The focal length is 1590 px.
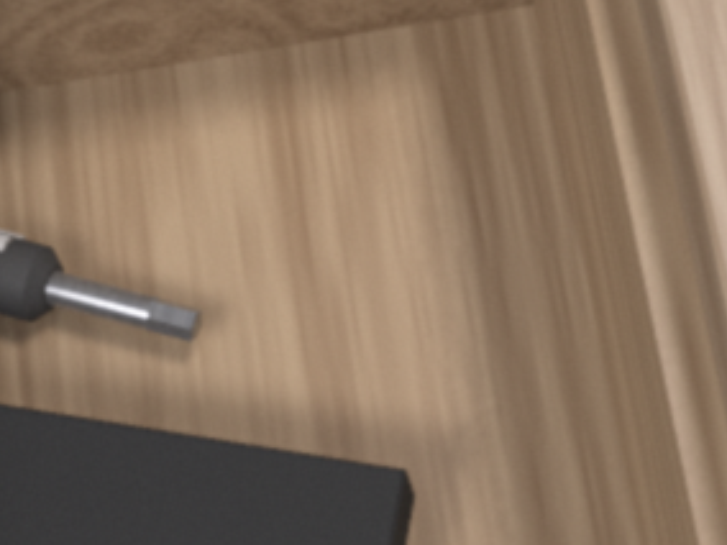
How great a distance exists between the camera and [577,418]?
328 mm

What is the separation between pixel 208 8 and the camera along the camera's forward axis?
0.34m

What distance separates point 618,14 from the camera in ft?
0.86

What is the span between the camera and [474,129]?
1.153 feet

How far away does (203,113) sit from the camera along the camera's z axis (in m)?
0.36

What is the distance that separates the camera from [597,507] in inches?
12.67

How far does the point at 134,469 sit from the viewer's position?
0.997ft
